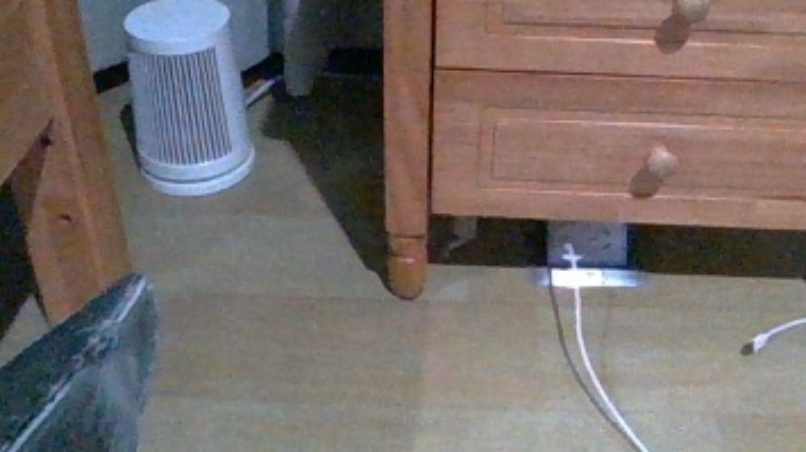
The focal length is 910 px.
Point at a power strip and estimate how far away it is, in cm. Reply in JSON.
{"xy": [582, 244], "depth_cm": 90.3}
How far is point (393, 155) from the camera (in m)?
0.770
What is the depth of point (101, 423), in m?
0.087
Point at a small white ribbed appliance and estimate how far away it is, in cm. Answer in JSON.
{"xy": [191, 94], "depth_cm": 96.7}
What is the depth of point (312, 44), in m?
1.091
